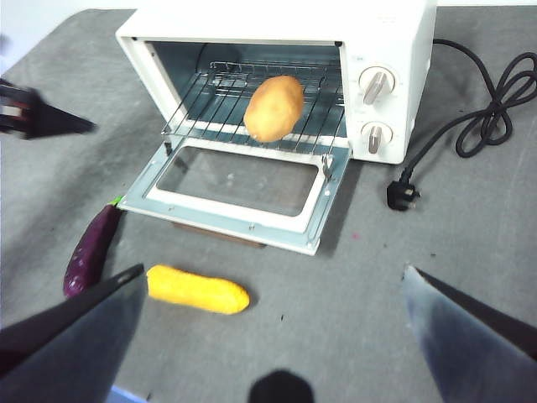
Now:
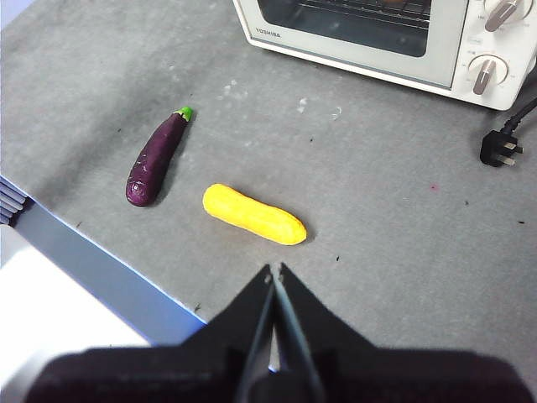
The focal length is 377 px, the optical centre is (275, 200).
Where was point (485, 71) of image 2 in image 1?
[373, 135]
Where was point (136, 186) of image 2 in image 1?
[73, 282]
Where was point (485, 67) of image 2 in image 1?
[373, 132]
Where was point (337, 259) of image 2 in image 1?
[282, 317]
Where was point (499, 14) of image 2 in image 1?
[372, 91]
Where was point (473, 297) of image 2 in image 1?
[406, 330]
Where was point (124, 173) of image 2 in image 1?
[60, 271]
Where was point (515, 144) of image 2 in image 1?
[413, 190]
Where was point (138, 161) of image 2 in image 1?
[73, 257]
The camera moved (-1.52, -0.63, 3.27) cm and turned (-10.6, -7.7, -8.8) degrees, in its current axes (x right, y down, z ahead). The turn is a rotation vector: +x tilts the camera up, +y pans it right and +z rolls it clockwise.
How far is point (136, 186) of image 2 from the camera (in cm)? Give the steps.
Match in image 1: (73, 282)
Lens distortion: small
Without the rotation = (73, 282) rotated by (10.6, 7.7, 8.8) degrees = (132, 183)
Shift in x = 132 - 136 = -4 px, too small to triangulate
Depth ≈ 46.8 cm
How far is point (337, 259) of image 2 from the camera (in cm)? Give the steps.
Match in image 1: (282, 317)
Lens distortion: small
Without the rotation = (282, 317) rotated by (10.6, 7.7, 8.8) degrees = (319, 248)
Shift in x = 319 - 337 = -18 px
Pixels from centre = 319 - 275 = 44 px
Depth = (focal length * move right - pixels from centre * move ahead) / shift = (377 * (-1.52) - 44 * 3.27) / (-18) = (-573.04 - 143.88) / (-18) = -716.92 / (-18) = 39.8 cm
